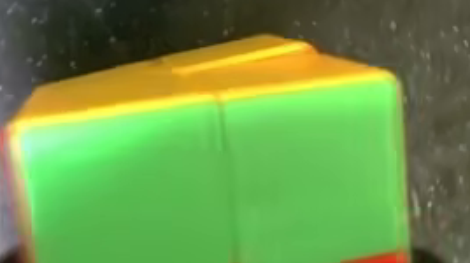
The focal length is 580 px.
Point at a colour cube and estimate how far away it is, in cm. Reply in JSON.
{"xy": [176, 177], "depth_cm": 6.9}
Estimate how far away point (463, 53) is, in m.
0.131
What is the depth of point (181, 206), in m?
0.069
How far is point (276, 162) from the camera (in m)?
0.071
